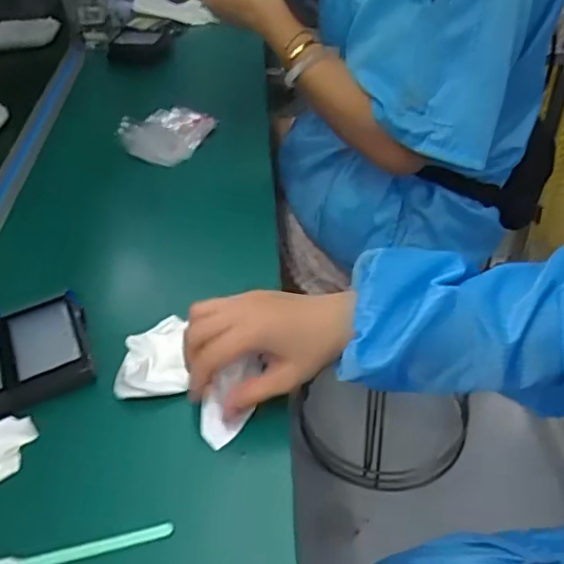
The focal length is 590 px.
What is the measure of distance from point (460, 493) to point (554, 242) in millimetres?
584

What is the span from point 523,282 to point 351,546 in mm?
867

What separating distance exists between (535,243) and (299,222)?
0.729 metres

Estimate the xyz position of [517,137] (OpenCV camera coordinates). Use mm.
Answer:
(297, -184, 751)

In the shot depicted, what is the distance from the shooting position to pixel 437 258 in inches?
17.93

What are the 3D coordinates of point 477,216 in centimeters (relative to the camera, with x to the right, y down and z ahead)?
(26.1, -8.8, 79.7)

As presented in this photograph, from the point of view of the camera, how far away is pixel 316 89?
629 mm

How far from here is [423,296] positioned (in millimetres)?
425

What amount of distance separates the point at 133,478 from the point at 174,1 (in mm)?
937

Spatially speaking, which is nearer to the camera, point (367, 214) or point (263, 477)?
point (263, 477)

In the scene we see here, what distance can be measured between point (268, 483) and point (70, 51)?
33.69 inches

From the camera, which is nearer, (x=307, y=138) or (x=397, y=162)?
(x=397, y=162)

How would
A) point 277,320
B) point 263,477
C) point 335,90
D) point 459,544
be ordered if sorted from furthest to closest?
point 335,90 → point 459,544 → point 263,477 → point 277,320

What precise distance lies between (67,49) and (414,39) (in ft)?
2.333

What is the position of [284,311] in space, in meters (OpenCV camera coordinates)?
(0.001, 0.021, 0.434)

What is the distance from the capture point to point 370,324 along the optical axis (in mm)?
416

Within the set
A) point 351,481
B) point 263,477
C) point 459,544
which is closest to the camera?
point 263,477

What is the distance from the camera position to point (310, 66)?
0.622 metres

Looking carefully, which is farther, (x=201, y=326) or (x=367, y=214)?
(x=367, y=214)

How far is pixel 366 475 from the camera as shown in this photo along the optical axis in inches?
47.52

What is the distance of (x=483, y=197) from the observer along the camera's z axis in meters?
0.820

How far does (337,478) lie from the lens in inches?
47.64

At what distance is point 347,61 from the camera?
2.024 feet
